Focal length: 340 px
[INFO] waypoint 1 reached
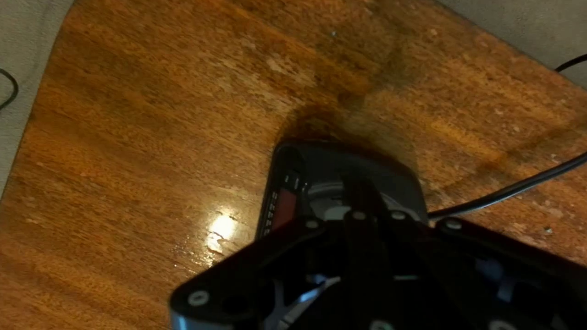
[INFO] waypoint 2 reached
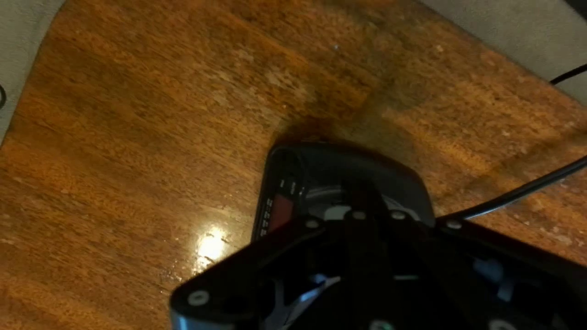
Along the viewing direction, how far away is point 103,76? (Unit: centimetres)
20.6 centimeters
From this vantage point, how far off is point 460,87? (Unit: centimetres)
21.2 centimeters
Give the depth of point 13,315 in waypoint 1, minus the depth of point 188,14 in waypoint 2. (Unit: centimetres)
6.1 centimeters
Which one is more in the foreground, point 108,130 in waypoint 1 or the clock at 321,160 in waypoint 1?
The clock at 321,160 in waypoint 1
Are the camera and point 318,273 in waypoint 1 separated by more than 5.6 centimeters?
Yes
